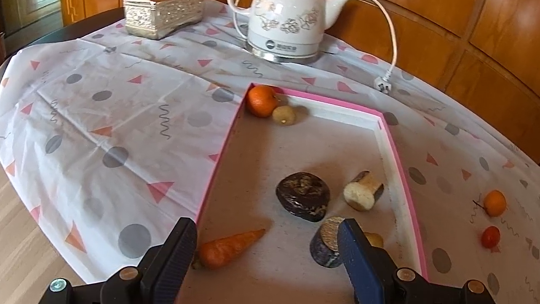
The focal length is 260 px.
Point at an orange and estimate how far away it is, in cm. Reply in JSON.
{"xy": [262, 101], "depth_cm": 29.8}
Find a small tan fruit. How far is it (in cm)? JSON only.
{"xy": [283, 115], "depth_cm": 29.8}
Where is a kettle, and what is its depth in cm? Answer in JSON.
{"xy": [290, 14], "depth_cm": 39.4}
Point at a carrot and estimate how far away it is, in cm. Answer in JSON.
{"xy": [215, 254], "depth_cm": 16.7}
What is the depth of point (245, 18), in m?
0.51
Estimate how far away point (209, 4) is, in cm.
60.0
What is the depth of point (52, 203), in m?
0.20
